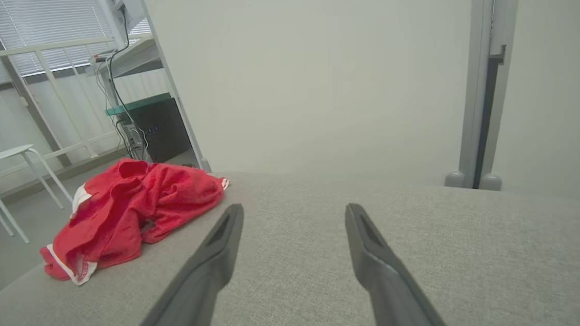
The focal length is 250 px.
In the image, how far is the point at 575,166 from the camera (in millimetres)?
467

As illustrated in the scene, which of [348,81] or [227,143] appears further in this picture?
[227,143]

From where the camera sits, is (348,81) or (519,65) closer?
(519,65)

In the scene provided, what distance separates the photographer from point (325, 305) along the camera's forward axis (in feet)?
0.610

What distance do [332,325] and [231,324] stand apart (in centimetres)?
7.9

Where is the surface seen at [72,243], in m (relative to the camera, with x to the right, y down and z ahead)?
(-0.260, 0.096, 0.288)

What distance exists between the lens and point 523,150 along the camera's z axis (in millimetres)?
510

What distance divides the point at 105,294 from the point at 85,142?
9.046 feet

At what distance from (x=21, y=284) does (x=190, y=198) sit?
0.884 feet

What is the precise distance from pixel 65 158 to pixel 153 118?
1.239 metres

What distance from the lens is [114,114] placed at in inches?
67.29

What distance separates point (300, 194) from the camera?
38.5cm

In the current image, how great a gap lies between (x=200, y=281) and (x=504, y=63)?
0.629m

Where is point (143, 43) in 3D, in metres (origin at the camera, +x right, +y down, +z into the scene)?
(-0.615, -0.501, 1.102)

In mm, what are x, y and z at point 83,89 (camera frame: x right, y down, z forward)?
(-2055, -729, 2553)

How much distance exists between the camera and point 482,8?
0.468m

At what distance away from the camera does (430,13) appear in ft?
1.676

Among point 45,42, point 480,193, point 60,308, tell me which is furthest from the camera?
point 45,42

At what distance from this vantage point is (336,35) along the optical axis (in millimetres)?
621

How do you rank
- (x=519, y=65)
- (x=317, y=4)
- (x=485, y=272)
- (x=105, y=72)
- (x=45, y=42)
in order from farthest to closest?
1. (x=45, y=42)
2. (x=105, y=72)
3. (x=317, y=4)
4. (x=519, y=65)
5. (x=485, y=272)

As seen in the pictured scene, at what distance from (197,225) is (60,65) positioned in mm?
3163

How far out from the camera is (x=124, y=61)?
134.8cm

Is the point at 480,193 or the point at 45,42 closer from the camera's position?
the point at 480,193
